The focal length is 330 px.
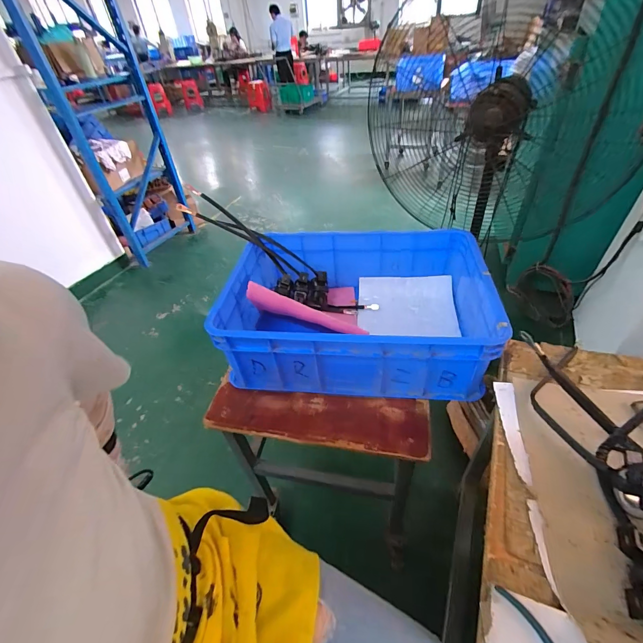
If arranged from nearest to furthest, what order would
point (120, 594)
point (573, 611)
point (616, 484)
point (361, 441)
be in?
point (120, 594) → point (573, 611) → point (616, 484) → point (361, 441)

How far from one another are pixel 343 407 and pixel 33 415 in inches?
25.27

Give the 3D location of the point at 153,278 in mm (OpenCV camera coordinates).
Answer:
(-1317, -335, 2594)

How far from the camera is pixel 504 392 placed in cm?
64.5

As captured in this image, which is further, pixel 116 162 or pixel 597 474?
pixel 116 162

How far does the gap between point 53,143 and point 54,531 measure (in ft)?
9.14

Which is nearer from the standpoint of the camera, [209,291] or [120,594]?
[120,594]

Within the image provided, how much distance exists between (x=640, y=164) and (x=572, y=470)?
1557 millimetres

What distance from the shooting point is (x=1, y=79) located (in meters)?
1.75

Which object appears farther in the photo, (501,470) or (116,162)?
(116,162)

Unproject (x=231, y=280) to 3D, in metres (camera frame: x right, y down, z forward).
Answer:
(-0.227, -0.104, 0.835)

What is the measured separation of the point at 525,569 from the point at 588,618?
70 mm

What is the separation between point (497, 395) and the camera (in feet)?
2.12

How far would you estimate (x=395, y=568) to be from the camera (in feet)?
3.38

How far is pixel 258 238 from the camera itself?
3.218 ft

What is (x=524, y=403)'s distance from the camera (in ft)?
2.04

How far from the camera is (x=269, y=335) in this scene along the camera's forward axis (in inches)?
26.28

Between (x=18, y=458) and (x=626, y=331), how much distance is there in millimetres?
1794

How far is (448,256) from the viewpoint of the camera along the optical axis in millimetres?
959

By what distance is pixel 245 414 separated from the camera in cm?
77.7

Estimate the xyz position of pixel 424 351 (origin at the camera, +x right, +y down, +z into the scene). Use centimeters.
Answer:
(20.4, 6.0, 65.5)

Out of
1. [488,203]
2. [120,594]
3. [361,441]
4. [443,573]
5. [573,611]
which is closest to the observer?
[120,594]

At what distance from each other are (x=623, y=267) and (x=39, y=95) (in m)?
3.07
